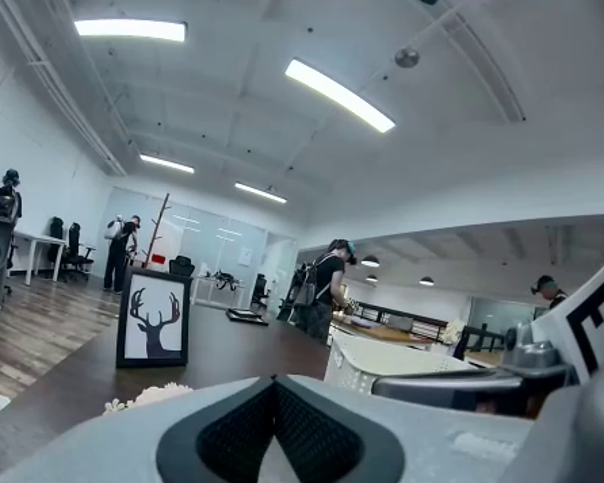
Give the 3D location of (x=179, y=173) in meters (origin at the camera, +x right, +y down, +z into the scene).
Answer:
(-3.105, -1.863, 4.751)

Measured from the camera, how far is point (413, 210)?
10.003ft

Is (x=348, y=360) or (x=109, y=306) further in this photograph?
(x=109, y=306)

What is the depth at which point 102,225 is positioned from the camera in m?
3.671

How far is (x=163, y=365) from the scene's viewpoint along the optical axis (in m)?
0.316

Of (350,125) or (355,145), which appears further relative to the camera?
(355,145)

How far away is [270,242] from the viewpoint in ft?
18.093

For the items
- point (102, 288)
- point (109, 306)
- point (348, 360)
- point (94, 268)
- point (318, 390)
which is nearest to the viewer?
point (318, 390)

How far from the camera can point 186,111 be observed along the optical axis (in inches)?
131.52

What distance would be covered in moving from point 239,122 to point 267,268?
3497 millimetres

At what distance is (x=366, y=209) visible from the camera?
13.165ft

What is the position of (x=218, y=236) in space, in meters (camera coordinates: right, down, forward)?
(-2.096, -0.177, 4.955)

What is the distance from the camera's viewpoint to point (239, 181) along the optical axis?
441.2 centimetres

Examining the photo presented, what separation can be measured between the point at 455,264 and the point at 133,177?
8040mm

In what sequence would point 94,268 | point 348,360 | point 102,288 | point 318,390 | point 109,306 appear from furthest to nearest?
point 94,268, point 102,288, point 109,306, point 348,360, point 318,390

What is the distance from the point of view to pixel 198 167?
4.975 meters

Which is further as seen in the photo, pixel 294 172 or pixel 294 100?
pixel 294 172

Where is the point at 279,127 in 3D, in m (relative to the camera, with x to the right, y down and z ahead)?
(-0.372, -2.137, 3.672)

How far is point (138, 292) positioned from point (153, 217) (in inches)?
203.68

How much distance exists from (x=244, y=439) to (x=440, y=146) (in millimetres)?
3773

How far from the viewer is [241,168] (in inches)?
196.07

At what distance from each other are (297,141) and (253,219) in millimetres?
2363

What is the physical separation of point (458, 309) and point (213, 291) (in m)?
5.374
